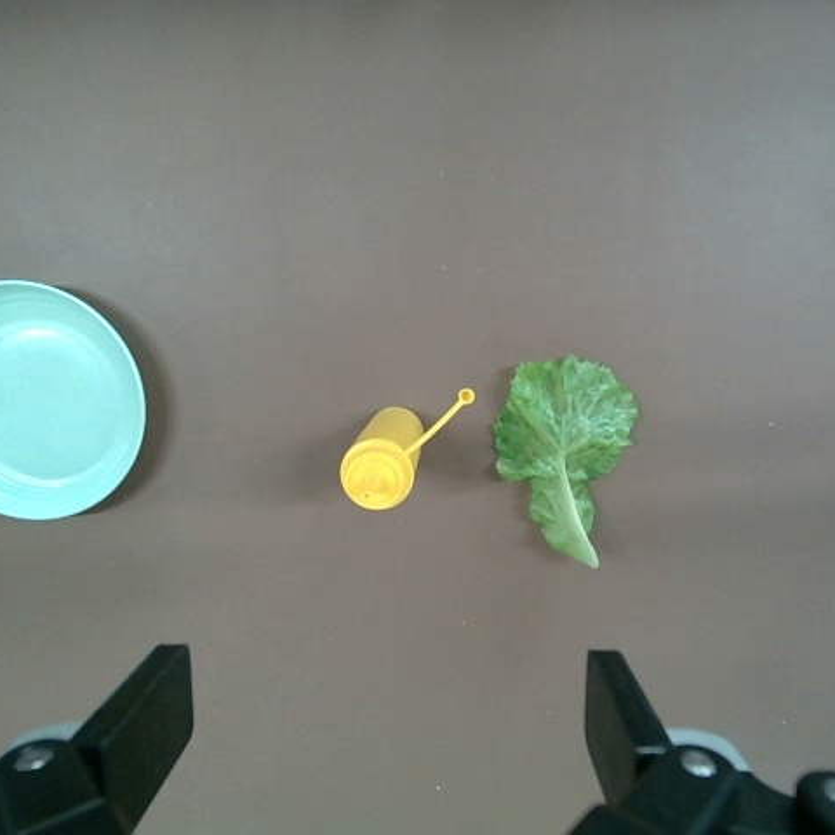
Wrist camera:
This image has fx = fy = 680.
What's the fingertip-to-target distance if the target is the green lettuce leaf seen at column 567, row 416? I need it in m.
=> 0.408 m
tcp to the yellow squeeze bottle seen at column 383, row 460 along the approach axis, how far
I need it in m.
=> 0.261 m
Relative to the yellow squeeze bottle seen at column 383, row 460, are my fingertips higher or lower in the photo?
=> Lower
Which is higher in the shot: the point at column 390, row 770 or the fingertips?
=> The fingertips
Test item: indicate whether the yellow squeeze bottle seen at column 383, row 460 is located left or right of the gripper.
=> Left
